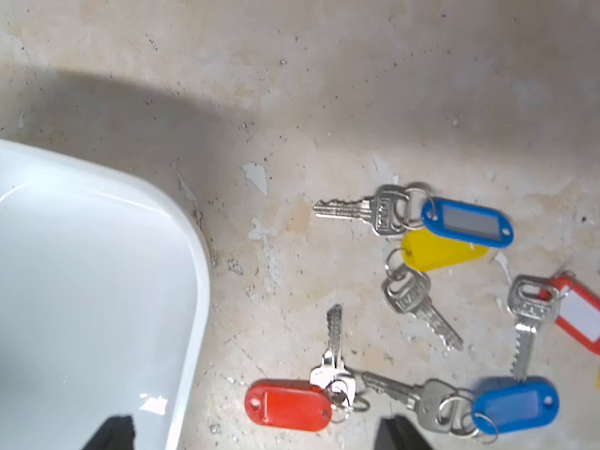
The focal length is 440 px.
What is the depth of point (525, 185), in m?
0.242
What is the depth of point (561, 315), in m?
0.240
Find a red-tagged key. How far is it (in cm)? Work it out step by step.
Location: (281, 403)
Opposite edges: (244, 398), (331, 409)
Size in the image = √((331 − 244)² + (409 − 398)²) = 88 px
True size ≈ 4.9 cm
Distance from the camera = focal length × true size / size in the image = 440 × 4.9 / 88 = 24.5 cm
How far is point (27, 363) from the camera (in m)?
0.264
